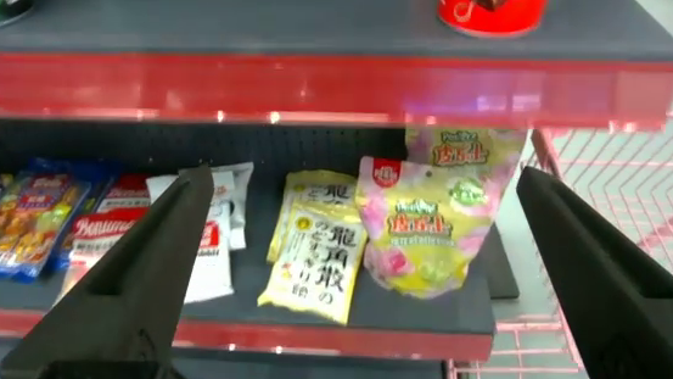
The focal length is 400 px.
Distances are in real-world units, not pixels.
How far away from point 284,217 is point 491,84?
46.0cm

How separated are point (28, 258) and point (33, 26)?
0.466m

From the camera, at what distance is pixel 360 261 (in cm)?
60.5

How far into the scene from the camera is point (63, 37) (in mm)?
262

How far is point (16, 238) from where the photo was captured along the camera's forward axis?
2.041ft

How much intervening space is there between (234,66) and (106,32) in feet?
0.317

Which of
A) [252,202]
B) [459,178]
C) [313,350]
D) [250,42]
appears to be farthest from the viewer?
[252,202]

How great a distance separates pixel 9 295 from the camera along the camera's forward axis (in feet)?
1.928

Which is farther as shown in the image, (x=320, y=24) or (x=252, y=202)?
(x=252, y=202)

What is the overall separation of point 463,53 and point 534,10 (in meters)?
0.050

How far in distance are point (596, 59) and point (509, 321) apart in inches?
37.40

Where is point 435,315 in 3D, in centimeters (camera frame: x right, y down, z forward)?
(13.7, 17.7, 56.1)

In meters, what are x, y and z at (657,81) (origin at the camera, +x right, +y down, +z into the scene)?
(0.191, -0.064, 0.239)

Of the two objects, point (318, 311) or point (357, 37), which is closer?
point (357, 37)

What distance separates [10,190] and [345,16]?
2.338 feet

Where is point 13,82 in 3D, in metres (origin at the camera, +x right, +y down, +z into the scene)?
(-0.213, -0.071, 0.261)

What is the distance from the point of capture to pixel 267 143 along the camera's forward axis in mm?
689

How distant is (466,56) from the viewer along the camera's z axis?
0.792ft

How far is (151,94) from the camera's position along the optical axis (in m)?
0.257

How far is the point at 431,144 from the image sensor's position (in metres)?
0.594

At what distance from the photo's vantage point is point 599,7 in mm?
276

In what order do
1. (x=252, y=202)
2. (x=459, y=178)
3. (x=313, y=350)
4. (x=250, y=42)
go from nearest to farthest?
(x=250, y=42), (x=459, y=178), (x=313, y=350), (x=252, y=202)

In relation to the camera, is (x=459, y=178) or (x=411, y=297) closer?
(x=459, y=178)
